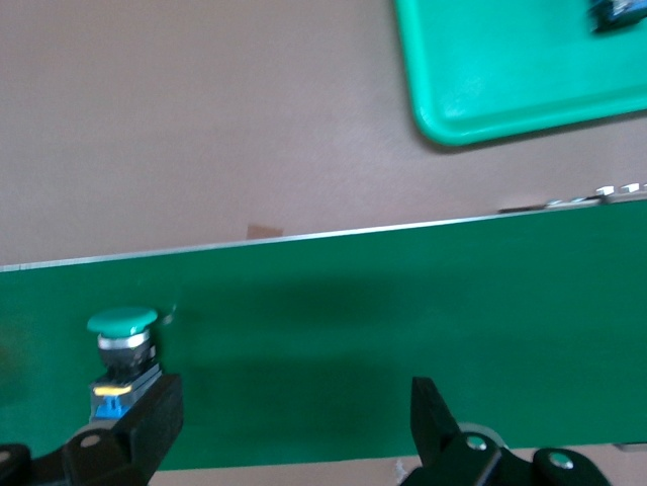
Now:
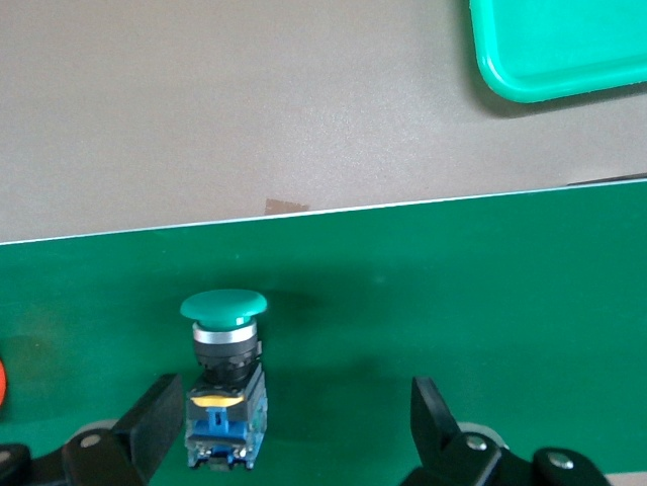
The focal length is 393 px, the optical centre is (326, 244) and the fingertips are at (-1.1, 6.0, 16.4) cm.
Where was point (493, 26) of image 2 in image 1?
[426, 84]
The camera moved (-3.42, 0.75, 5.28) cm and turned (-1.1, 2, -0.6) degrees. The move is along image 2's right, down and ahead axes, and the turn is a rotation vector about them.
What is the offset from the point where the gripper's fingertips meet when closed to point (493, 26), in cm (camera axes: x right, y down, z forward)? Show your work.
Match in image 1: (426, 84)
Lens distortion: small
Without the rotation = (426, 84) rotated by (1.1, -2, 0.6) degrees = (414, 77)
Disparity in x = 414 - 493 = -79 px
Pixels from centre = 414 - 326 = 88 px
Depth = (focal length · move right - pixels from centre · move ahead) / disparity = (393 · (-3.42) - 88 · 5.28) / (-79) = (-1344.06 - 464.64) / (-79) = -1808.7 / (-79) = 22.9 cm
Right of the camera ≈ 9.9 cm
Down from the camera ≈ -12.9 cm
From the fingertips = (right, down, depth) - fingertips = (9.9, -12.9, 22.9) - (-1.1, 6.0, 16.4) = (11.0, -18.9, 6.5) cm
Between the fingers? no
